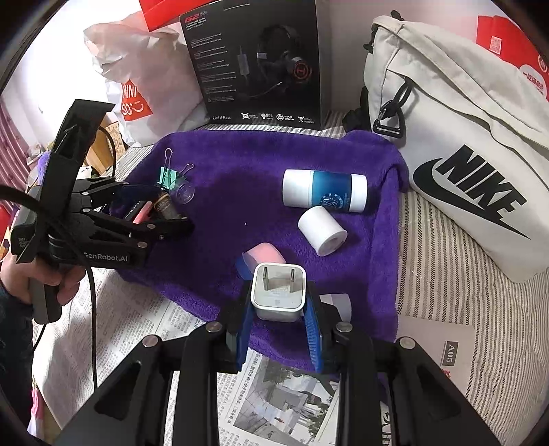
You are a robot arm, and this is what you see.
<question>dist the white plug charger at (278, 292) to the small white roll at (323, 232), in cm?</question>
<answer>approx. 7.0 cm</answer>
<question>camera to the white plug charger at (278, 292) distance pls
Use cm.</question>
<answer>approx. 10.5 cm</answer>
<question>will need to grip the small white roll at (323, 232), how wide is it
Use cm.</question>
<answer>approx. 2.8 cm</answer>
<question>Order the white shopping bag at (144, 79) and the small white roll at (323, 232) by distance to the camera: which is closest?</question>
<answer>the small white roll</answer>
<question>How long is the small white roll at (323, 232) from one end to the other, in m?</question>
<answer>approx. 0.040 m</answer>
